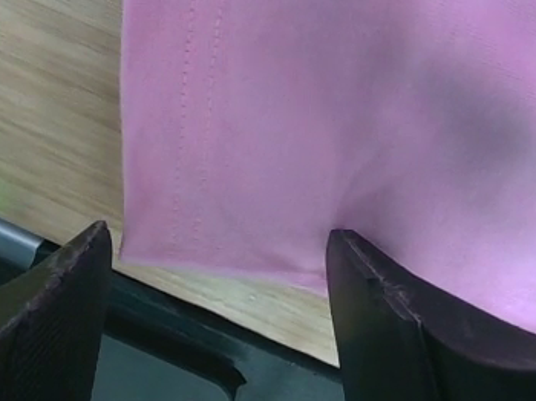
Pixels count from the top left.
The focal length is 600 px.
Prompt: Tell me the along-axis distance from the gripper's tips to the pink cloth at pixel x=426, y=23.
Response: 0.9 inches

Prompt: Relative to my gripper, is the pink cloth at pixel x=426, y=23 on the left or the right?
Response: right

